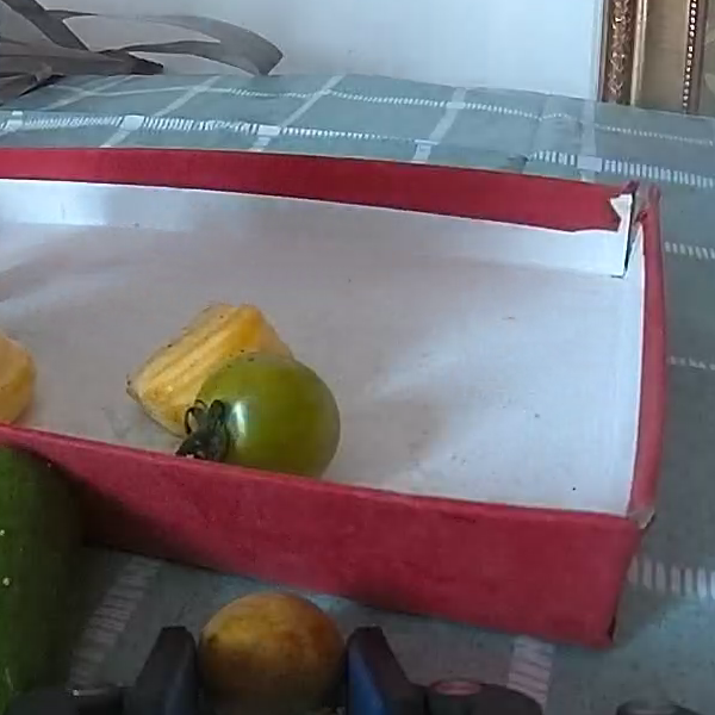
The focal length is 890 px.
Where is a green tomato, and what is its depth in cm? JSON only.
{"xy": [267, 412], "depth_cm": 19.8}
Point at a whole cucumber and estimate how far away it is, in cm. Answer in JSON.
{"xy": [1, 520], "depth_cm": 16.8}
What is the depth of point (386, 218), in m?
0.328
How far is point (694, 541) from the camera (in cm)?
19.9
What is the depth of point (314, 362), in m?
0.266
